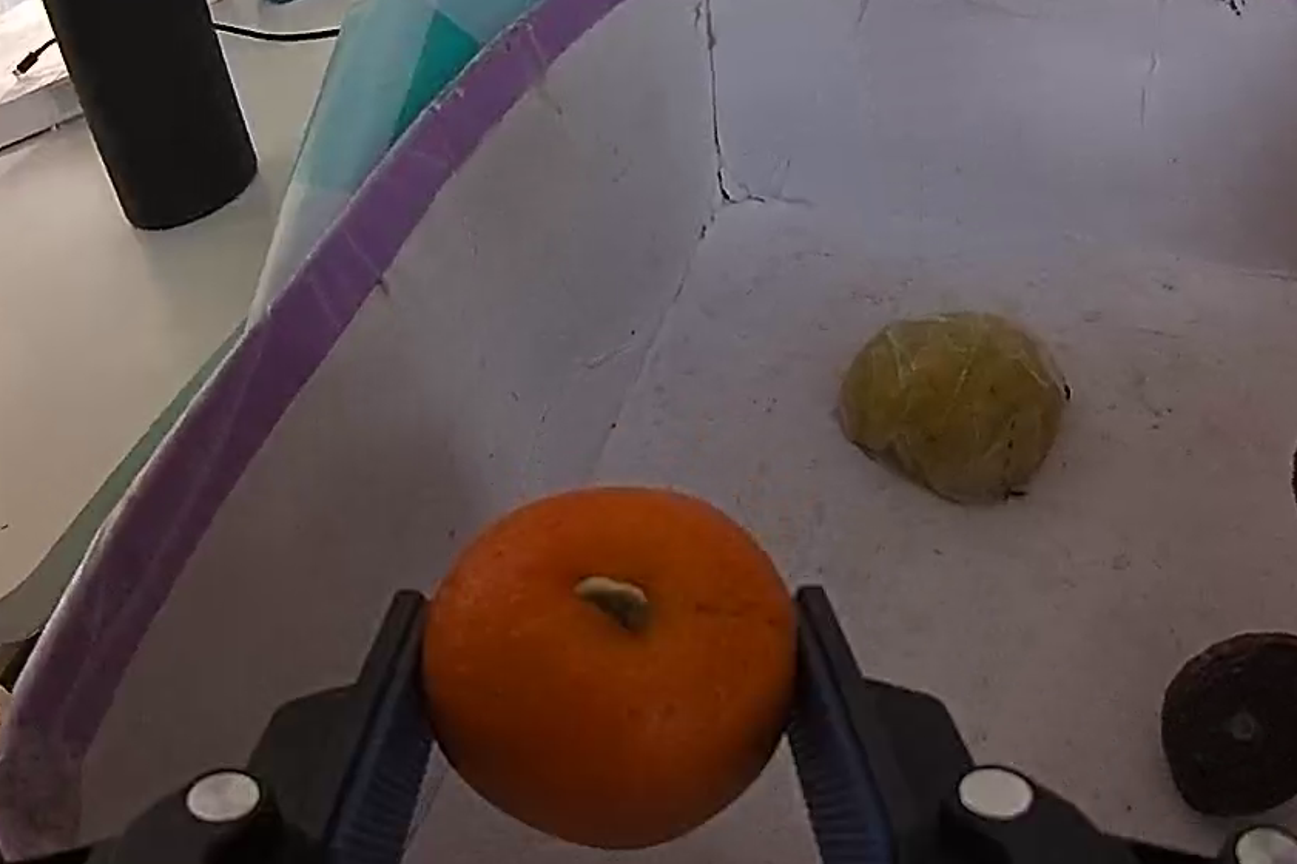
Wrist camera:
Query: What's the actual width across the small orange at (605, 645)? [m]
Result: 0.041 meters
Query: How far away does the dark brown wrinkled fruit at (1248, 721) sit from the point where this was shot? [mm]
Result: 158 millimeters
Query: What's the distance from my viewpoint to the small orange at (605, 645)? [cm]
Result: 9.5 centimeters
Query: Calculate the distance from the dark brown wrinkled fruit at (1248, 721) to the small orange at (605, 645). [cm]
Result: 15.4 centimeters
